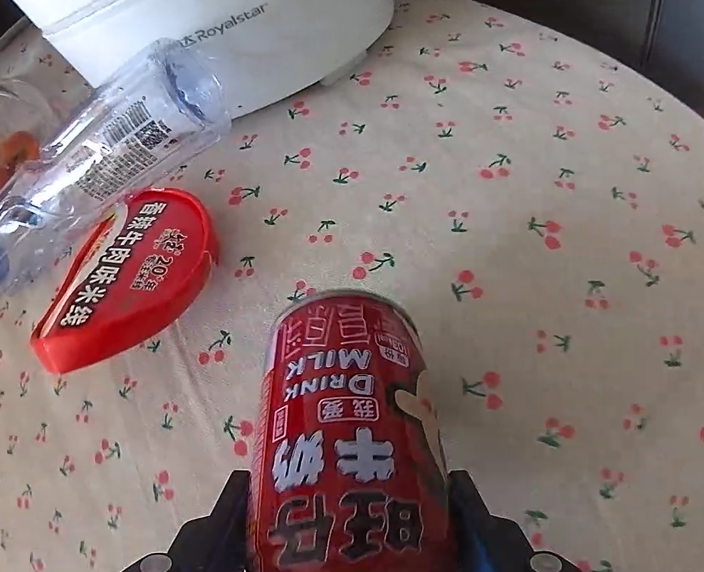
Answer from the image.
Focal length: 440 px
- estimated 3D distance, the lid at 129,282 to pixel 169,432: 7 centimeters
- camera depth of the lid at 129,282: 18 centimeters
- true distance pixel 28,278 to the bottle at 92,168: 14 centimeters
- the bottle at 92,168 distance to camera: 17 centimeters
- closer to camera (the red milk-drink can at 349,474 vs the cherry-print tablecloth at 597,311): the red milk-drink can
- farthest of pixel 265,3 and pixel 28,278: pixel 28,278
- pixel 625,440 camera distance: 13 centimeters
